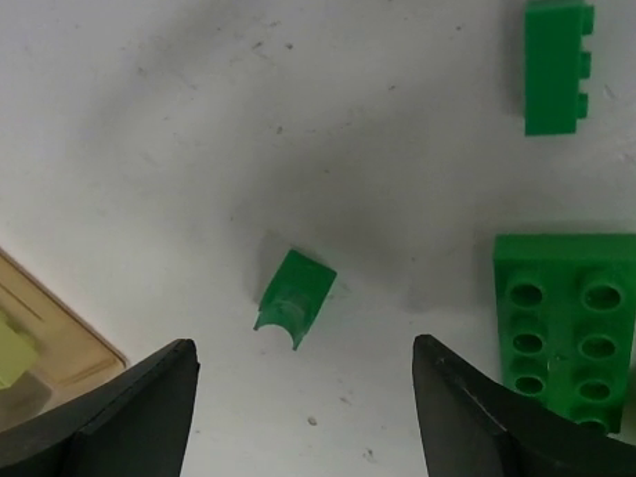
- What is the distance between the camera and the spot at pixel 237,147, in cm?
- 14.5 cm
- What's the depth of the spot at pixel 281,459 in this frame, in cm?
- 24.4 cm
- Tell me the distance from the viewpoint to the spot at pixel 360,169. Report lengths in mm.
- 136 mm
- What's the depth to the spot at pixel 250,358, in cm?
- 20.2 cm
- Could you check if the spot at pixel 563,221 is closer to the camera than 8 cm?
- no
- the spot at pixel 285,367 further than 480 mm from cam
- no
